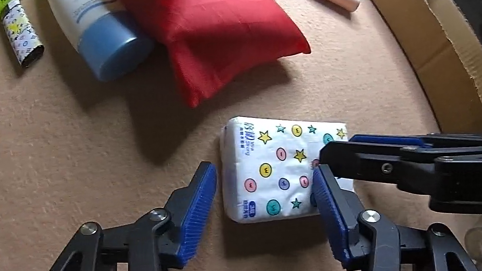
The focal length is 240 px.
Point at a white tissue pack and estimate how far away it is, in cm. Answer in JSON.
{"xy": [275, 174], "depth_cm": 11.2}
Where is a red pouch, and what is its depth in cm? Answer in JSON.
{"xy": [204, 8], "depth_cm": 10.9}
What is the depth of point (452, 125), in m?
0.19
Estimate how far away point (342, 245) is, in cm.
6.7
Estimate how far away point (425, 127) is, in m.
0.20
